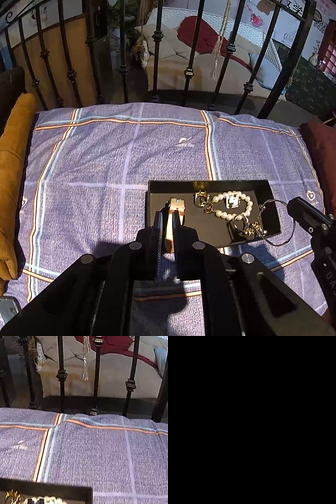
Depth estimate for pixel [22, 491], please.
about 9.0 inches
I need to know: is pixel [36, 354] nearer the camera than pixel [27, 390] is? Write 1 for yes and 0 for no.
1
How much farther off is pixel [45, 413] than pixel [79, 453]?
about 4.3 inches
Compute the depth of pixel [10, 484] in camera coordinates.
about 8.7 inches
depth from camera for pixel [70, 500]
about 9.4 inches
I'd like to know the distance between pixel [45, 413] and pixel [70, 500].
about 9.6 inches
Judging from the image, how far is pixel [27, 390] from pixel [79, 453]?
about 51.3 inches
